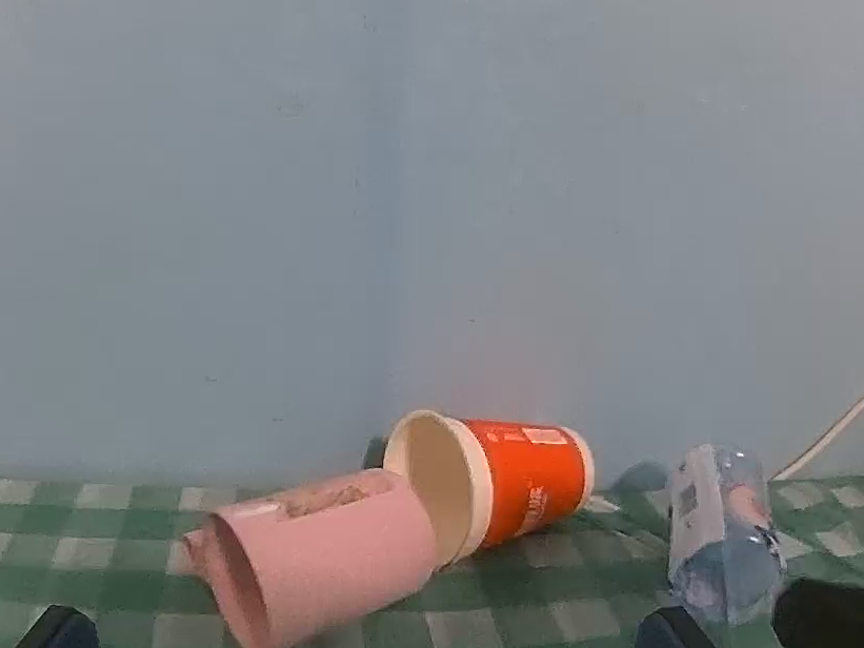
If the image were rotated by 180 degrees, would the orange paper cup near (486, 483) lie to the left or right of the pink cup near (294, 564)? Left.
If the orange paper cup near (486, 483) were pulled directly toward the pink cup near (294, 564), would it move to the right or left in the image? Left.
